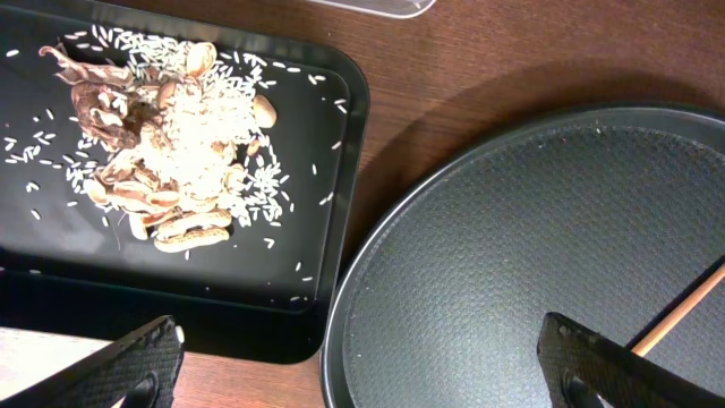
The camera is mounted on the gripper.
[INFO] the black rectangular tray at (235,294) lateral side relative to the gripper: left
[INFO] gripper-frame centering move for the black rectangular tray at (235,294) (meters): 0.089 to the left; 0.097 down
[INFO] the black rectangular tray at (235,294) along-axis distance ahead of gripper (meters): 0.133
